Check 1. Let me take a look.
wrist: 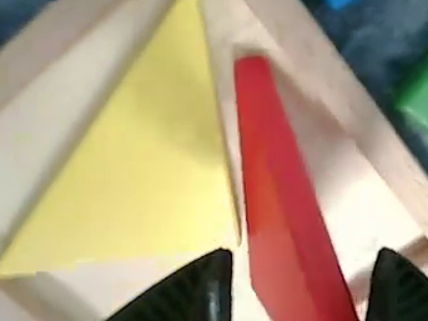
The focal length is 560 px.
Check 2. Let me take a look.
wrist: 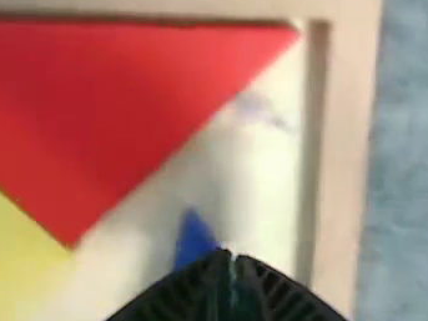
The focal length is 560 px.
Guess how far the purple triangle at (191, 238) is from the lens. 131mm
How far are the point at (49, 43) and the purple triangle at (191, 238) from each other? 52mm
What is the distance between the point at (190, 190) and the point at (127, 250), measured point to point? 22mm
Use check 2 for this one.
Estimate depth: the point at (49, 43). 115mm
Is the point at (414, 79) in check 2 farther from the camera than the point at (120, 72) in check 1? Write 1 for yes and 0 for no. 0
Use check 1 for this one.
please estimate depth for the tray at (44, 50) 128mm
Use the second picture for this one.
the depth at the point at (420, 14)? 111mm
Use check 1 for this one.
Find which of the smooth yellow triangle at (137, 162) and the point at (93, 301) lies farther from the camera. the point at (93, 301)
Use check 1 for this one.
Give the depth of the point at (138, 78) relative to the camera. 134mm
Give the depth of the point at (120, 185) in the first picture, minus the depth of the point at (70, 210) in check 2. 22mm
